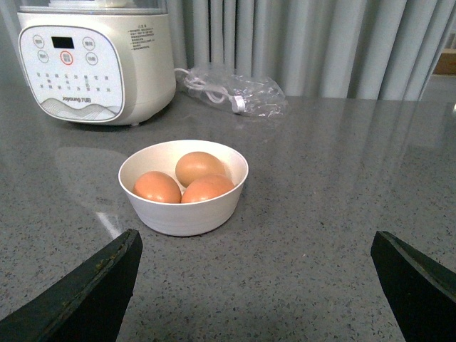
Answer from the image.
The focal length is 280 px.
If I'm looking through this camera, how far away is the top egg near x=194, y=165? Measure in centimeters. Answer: 28.2
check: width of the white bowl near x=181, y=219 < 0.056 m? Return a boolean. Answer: false
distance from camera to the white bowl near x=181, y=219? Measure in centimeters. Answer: 22.8
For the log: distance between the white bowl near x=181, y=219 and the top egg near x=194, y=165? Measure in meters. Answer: 0.070
